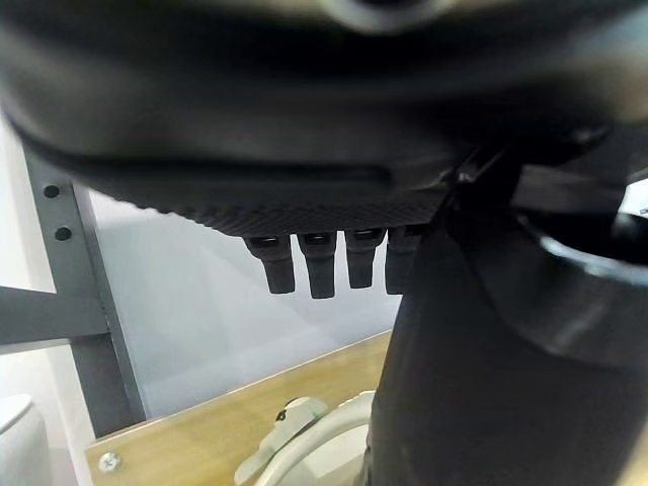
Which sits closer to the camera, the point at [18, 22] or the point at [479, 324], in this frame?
the point at [18, 22]
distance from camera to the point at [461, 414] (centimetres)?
7 centimetres
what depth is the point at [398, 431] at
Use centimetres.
8 centimetres
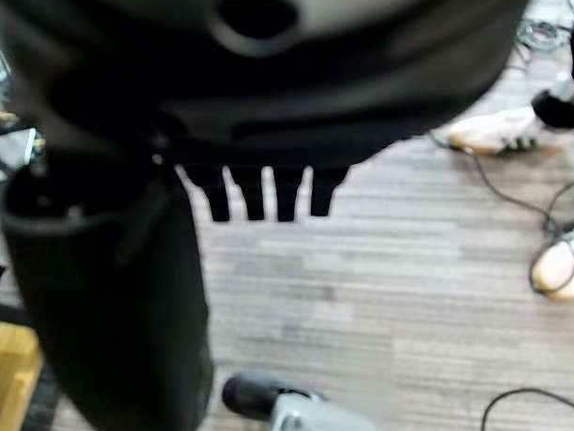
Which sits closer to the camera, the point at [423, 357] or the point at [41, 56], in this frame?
the point at [41, 56]
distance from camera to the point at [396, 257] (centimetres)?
62 centimetres
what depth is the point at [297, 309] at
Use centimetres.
58 centimetres
